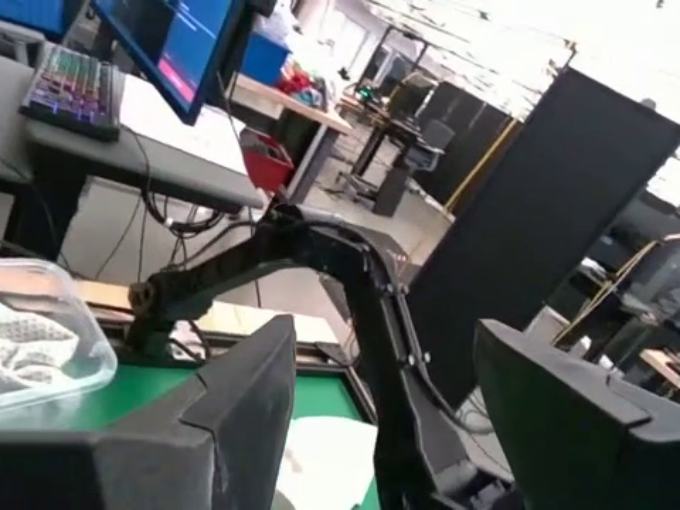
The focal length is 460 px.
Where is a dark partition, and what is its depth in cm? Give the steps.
Location: (540, 213)
Edge pixels: (478, 191), (572, 269)
Size in pixels = √((572 − 478)² + (269 − 191)²) = 122 px
Real size ≈ 50.6 cm
Depth = focal length × real size / size in pixels = 460 × 50.6 / 122 = 190.8 cm
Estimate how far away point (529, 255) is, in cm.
193.3
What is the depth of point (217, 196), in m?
1.053
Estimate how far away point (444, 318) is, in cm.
220.1
